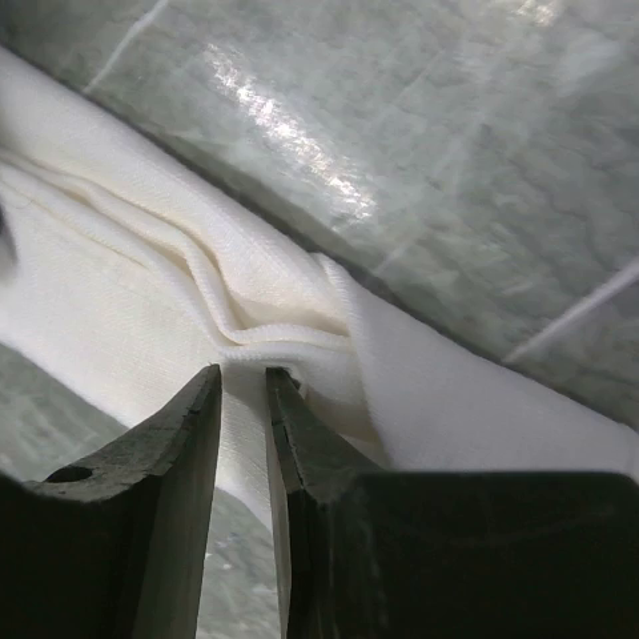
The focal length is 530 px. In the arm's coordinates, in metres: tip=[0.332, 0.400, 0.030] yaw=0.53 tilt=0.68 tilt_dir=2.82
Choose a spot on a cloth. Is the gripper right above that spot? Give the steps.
Cloth: pixel (127, 276)
Spot straight below the gripper: (241, 381)
Gap right in the image ≈ -0.040 m
Gap up in the image ≈ 0.025 m
Image right, in the arm's axes = (cos(yaw), sin(yaw)) = (cos(0.53), sin(0.53)) = (0.863, 0.506)
Image up, in the arm's axes = (-sin(yaw), cos(yaw)) = (-0.506, 0.863)
Move = gap right * image right + gap up * image up = -0.040 * (0.863, 0.506) + 0.025 * (-0.506, 0.863) = (-0.047, 0.001) m
Goal = tip + move = (0.332, 0.400) + (-0.047, 0.001) = (0.285, 0.401) m
Length of the move = sqrt((-0.047)^2 + 0.001^2) = 0.047 m
Lined up (within 0.02 m)? 0.047 >= 0.02, so no
